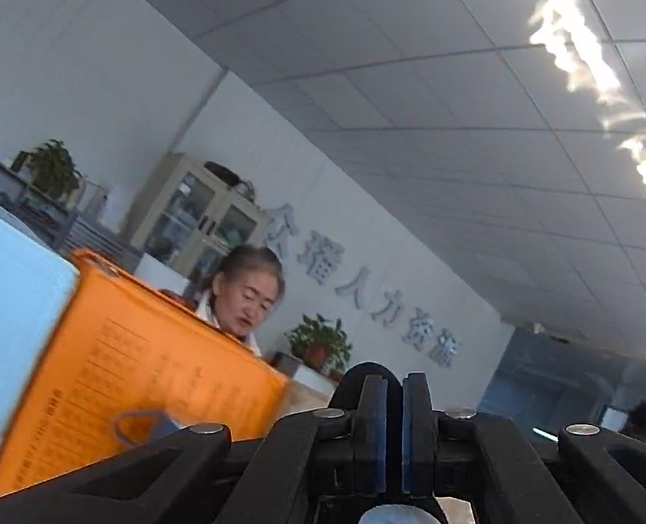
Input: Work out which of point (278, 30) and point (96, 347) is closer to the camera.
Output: Between point (278, 30) and point (96, 347), the lens is nearest to point (96, 347).
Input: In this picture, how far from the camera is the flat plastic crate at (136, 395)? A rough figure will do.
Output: From where the picture was taken, the flat plastic crate at (136, 395) is about 0.4 meters away.
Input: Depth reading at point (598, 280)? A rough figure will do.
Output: The camera sees point (598, 280) at a depth of 4.2 meters.
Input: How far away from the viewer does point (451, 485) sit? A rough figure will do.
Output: Point (451, 485) has a depth from the camera of 0.1 meters.
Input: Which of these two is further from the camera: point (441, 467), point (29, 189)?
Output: Of point (441, 467) and point (29, 189), the one farther from the camera is point (29, 189).
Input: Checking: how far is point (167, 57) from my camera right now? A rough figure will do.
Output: From the lens, point (167, 57) is about 4.0 meters away.
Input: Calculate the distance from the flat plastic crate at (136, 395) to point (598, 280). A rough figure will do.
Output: The real-world distance between the flat plastic crate at (136, 395) and point (598, 280) is approximately 4.4 meters.
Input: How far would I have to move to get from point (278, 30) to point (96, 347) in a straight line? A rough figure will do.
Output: Measured in 3D, the distance from point (278, 30) to point (96, 347) is 3.3 meters.
